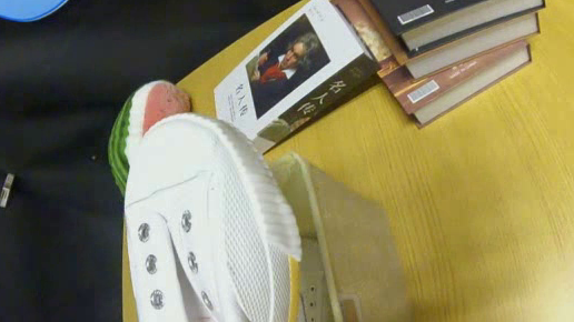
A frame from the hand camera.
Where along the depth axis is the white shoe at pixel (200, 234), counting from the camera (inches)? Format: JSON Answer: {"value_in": 5.6}
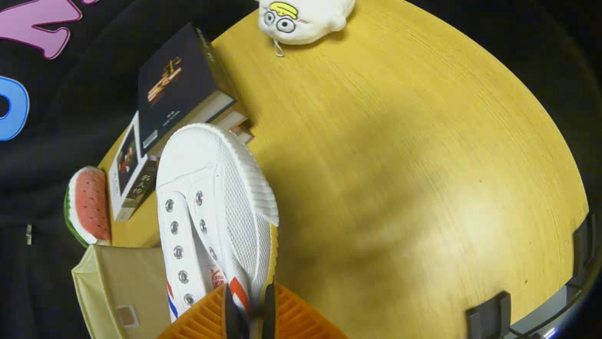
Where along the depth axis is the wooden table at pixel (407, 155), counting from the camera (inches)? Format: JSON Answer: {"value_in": 11.3}
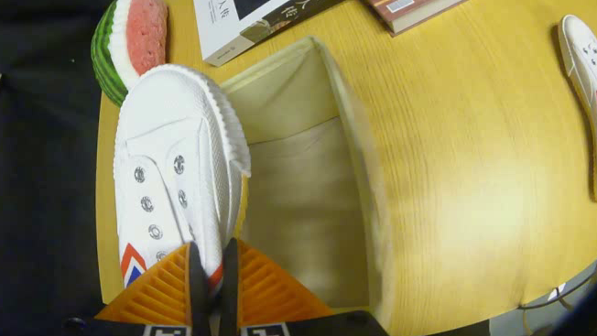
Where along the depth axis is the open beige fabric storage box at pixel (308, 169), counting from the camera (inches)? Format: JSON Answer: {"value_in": 14.0}
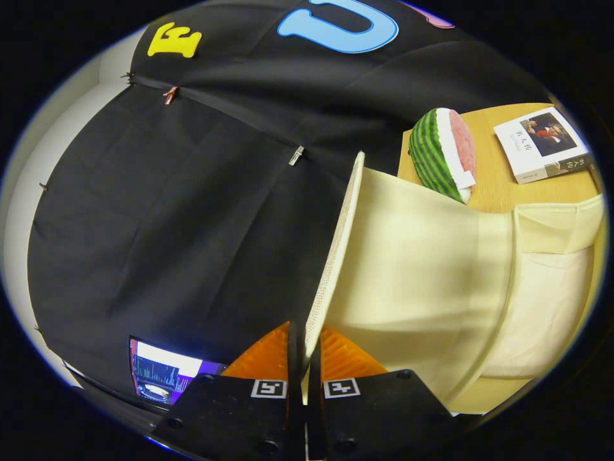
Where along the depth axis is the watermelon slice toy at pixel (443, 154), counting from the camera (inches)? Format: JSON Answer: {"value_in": 12.7}
